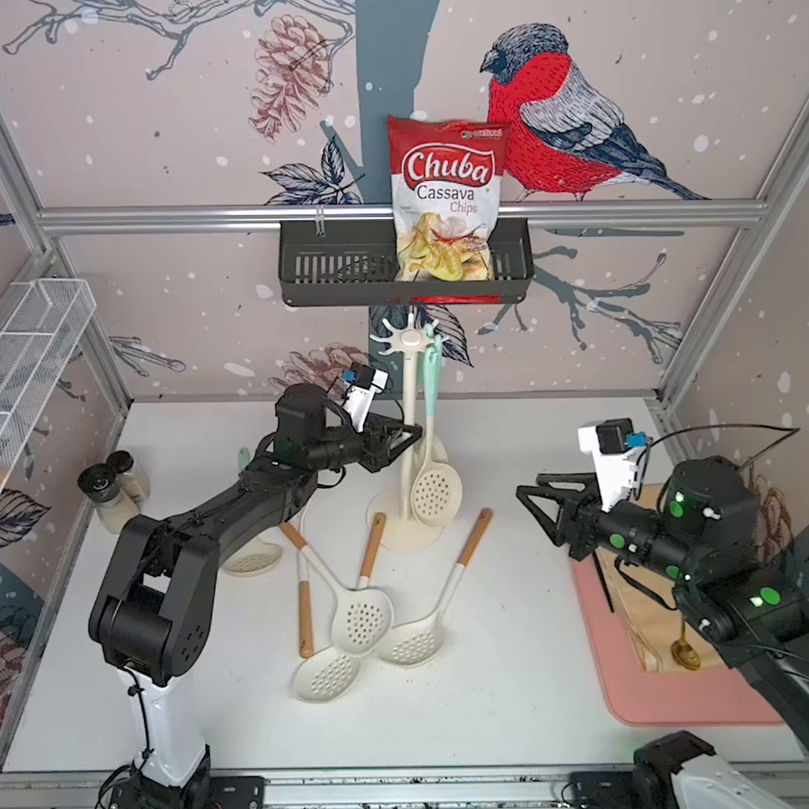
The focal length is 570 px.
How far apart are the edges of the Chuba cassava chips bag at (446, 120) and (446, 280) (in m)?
0.228
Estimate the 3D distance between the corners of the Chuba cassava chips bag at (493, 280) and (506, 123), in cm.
22.2
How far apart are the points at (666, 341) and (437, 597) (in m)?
0.749
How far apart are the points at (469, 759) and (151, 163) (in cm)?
100.5
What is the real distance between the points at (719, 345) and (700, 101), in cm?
46.1
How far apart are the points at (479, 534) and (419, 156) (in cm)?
61.2
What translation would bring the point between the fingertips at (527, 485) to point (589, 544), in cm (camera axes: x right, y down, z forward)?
4.5, 5.9, -7.4
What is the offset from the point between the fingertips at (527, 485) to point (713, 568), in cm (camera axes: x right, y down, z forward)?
12.2, 6.4, -16.7
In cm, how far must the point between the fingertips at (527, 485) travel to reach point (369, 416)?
23.6
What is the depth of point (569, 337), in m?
1.202
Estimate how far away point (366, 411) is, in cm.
79.7
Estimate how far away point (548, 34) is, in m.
0.789
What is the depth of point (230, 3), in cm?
75.9
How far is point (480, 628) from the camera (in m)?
0.909
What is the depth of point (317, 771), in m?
0.779
